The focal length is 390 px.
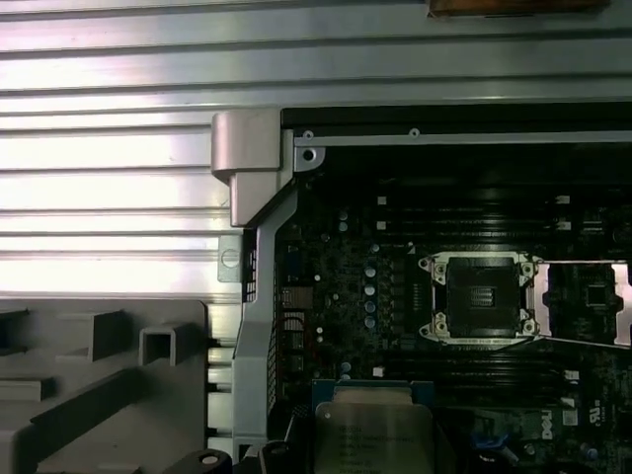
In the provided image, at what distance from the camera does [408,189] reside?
1.055 ft

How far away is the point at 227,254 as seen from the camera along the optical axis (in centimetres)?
19.9

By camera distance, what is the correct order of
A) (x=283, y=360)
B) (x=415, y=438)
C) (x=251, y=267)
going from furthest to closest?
(x=283, y=360) > (x=251, y=267) > (x=415, y=438)

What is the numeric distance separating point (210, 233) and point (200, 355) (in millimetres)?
110

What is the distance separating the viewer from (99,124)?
370mm

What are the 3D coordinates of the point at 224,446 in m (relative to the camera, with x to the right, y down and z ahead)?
(-0.081, 0.182, 0.343)

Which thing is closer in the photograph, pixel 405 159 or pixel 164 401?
pixel 405 159

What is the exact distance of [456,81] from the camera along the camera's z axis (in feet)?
1.151

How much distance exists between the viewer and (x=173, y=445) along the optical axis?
13.44 inches

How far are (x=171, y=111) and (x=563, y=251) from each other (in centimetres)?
36.5

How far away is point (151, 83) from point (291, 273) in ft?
0.747

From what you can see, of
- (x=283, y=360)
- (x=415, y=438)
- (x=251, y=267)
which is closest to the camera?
(x=415, y=438)

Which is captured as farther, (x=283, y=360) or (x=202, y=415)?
(x=202, y=415)

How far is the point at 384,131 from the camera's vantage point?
0.181 m

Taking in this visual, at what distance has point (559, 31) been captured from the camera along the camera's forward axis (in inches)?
13.69

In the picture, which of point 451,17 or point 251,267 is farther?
point 451,17

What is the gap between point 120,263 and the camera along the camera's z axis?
1.185 feet

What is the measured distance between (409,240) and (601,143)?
0.160 metres

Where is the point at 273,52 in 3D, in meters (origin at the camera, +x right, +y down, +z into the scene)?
(-0.040, -0.176, 0.363)

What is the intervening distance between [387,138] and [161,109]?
0.269 meters

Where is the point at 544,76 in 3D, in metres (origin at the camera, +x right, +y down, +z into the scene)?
(0.205, -0.148, 0.346)

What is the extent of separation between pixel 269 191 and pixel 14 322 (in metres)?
0.327

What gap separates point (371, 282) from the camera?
32.1cm
